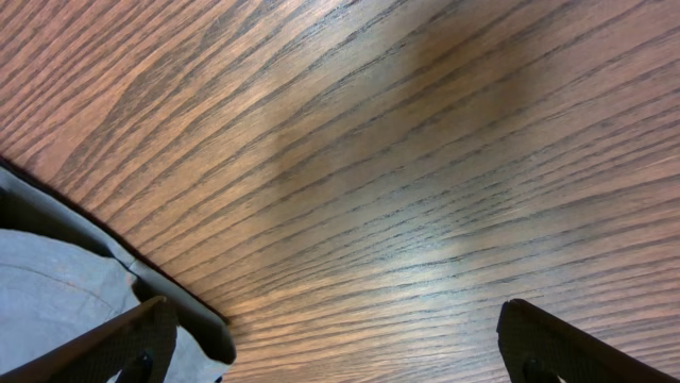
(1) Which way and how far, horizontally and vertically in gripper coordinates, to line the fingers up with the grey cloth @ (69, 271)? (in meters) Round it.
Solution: left by 0.16 meters / down by 0.06 meters
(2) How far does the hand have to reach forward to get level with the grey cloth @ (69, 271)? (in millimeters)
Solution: about 92 millimeters
